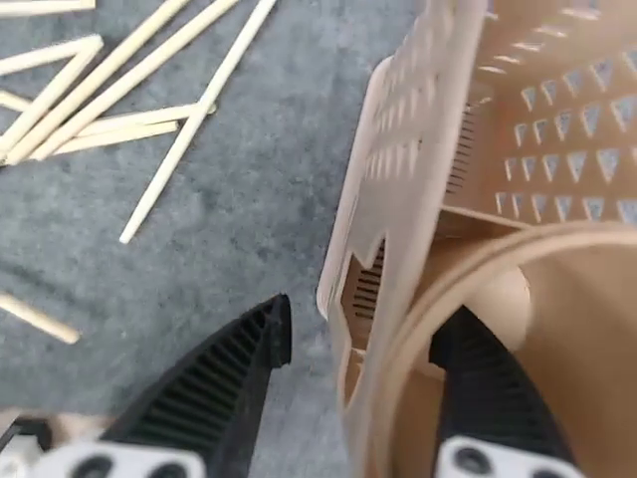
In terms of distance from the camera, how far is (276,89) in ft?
0.710

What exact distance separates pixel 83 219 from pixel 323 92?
0.128 metres

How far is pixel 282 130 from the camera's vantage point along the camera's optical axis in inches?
8.65

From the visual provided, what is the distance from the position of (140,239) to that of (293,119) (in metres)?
0.093

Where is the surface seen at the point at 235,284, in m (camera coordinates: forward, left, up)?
(0.226, 0.047, -0.022)

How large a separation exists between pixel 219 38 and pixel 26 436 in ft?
0.665

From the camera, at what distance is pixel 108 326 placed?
21.7cm

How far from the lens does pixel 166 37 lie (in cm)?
20.4

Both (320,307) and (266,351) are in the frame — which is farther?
(320,307)

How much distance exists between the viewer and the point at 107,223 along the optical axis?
8.27 inches

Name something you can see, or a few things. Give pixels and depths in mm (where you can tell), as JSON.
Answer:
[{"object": "tan basket", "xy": [478, 129], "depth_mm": 227}, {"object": "cup", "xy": [518, 329]}]

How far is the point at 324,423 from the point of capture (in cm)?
24.5

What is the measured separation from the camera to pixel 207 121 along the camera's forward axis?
21.2cm

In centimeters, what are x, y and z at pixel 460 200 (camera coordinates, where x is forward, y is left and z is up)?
(23.2, -6.9, 2.0)

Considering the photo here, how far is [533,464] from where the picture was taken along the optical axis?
7.4 centimetres

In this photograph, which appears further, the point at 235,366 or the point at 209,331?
the point at 209,331

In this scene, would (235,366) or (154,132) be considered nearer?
(235,366)

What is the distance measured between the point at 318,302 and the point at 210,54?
131 millimetres
